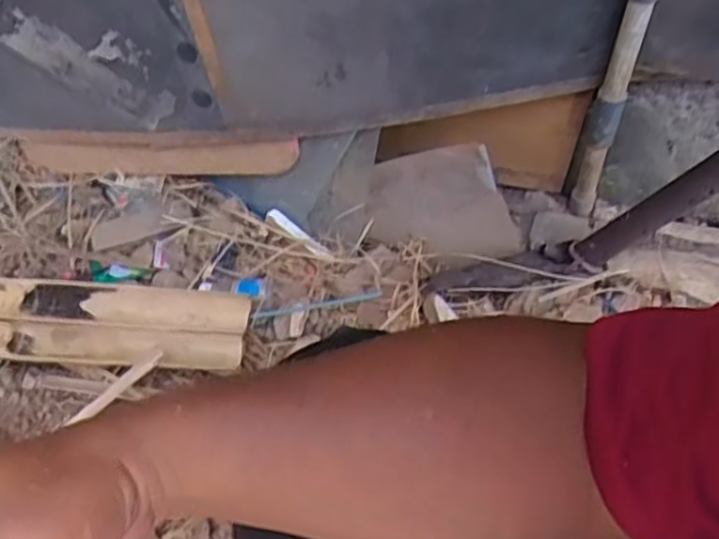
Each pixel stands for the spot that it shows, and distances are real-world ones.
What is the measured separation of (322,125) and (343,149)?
1.82 inches

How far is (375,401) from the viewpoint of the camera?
0.313m

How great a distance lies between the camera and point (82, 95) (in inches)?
37.58

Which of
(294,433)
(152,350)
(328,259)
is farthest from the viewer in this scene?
(328,259)

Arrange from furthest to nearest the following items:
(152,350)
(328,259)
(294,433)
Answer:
(328,259), (152,350), (294,433)

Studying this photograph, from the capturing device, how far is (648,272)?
100.1 centimetres

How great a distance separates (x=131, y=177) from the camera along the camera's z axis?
1059mm

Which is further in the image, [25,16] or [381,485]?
[25,16]

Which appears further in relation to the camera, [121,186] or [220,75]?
[121,186]

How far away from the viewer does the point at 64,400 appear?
86.4 cm

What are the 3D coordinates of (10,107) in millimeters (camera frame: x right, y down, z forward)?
(-513, -239, 1040)

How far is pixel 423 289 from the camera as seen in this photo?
93.1cm

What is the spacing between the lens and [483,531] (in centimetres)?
32.2

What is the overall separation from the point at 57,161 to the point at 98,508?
929mm

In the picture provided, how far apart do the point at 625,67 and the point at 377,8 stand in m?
0.330

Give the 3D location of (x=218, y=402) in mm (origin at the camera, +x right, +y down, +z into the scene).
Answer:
(-61, 58, 307)

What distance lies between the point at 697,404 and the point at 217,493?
0.661 ft

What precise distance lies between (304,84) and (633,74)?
419 millimetres

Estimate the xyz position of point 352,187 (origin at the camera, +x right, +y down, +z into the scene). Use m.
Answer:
(-0.009, -0.115, 0.987)

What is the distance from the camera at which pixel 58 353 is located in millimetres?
875

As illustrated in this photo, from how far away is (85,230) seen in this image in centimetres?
100.5

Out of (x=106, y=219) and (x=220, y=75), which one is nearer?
(x=220, y=75)
